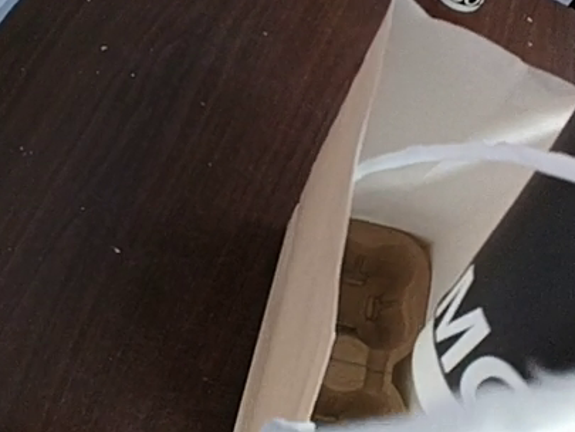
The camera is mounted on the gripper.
Q: Which of point [460, 24] and point [501, 368] is at the greater distance from the camera? Reply in plain English.
A: Point [460, 24].
Q: Point [149, 263] is how far from point [460, 24], in cm? Reply in plain English.
A: roughly 43 cm
Q: Point [364, 17] vs point [149, 263]: how much deeper into the scene is the first, in cm? Reply in plain English.
A: Looks like 10 cm.
Q: Tell me the distance from the viewpoint to point [367, 266]. (Unit: cm) Reply in plain English.
A: 37 cm, roughly.
Q: Please tell me the depth of point [141, 132] as seen from the camera. (Unit: cm) Reply in plain English.
A: I'd say 43 cm.
